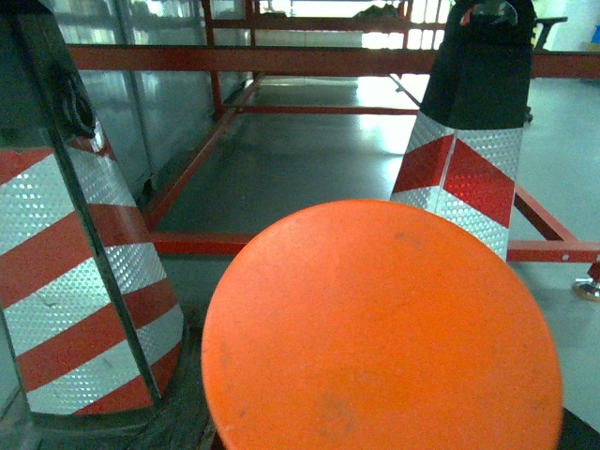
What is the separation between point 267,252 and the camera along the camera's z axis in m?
0.082

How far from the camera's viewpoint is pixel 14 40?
1.225 ft

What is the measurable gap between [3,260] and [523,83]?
0.661 metres

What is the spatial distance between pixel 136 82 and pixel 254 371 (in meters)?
1.392

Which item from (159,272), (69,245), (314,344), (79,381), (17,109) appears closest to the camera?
(314,344)

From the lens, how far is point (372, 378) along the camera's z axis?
7.2cm

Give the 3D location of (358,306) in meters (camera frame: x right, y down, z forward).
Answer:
(0.010, 0.015, 0.076)

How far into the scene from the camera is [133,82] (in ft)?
3.993

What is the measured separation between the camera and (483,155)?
472mm

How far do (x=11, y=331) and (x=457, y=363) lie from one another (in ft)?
2.029

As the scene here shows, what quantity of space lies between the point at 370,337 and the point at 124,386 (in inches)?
23.79

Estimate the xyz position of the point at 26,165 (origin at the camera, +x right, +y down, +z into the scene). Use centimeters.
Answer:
(-31.0, -7.6, 41.4)

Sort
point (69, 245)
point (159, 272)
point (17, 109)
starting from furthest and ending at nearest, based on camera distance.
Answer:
1. point (159, 272)
2. point (69, 245)
3. point (17, 109)

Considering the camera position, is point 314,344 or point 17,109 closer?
point 314,344

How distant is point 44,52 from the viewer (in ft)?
1.318

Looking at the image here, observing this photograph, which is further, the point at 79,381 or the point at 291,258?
the point at 79,381

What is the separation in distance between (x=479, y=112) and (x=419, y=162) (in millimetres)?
101

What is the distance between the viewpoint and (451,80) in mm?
455

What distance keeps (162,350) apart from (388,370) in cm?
62.0

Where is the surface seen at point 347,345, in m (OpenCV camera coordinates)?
(0.008, 0.022, 0.074)

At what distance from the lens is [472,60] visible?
0.431m

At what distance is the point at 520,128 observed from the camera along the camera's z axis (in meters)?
0.470
